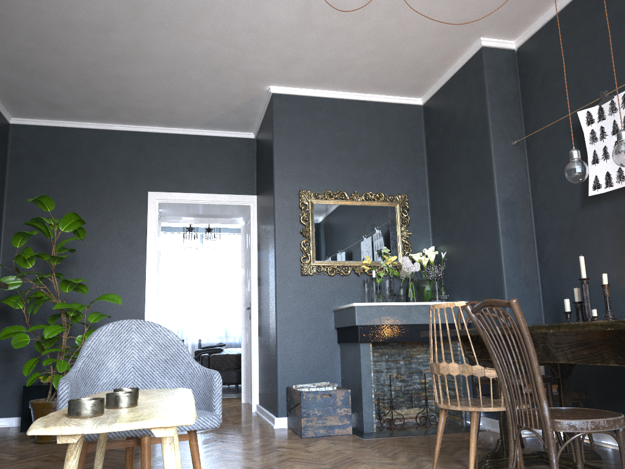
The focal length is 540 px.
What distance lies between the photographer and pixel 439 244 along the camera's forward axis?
494 cm

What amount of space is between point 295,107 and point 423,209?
1543mm

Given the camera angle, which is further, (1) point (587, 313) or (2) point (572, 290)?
(2) point (572, 290)

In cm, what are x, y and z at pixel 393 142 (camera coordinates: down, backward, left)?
(-96, -519, -78)

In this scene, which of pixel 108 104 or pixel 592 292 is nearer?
pixel 592 292

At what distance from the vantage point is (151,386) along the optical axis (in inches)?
96.2

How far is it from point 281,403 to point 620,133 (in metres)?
3.20

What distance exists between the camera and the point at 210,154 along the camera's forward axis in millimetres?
5914

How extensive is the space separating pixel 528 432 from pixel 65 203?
4.67 metres

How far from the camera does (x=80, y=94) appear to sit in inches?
198

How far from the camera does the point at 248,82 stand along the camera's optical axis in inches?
192

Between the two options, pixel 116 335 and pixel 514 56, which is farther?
pixel 514 56

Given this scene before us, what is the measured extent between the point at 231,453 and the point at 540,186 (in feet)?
9.48

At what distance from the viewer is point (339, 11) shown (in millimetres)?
3872

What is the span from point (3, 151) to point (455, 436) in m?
4.86

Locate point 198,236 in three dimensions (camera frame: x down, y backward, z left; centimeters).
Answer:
(-12, -1026, 216)

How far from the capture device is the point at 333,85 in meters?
4.97

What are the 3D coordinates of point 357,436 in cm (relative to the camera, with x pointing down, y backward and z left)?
(140, -391, -33)

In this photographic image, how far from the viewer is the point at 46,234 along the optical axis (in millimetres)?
4386

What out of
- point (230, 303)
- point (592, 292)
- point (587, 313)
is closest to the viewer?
point (587, 313)

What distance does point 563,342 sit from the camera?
2.31 m

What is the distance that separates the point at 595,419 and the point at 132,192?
489 cm

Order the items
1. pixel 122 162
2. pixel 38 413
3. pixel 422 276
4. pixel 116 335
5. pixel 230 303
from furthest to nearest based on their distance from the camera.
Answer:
1. pixel 230 303
2. pixel 122 162
3. pixel 422 276
4. pixel 38 413
5. pixel 116 335
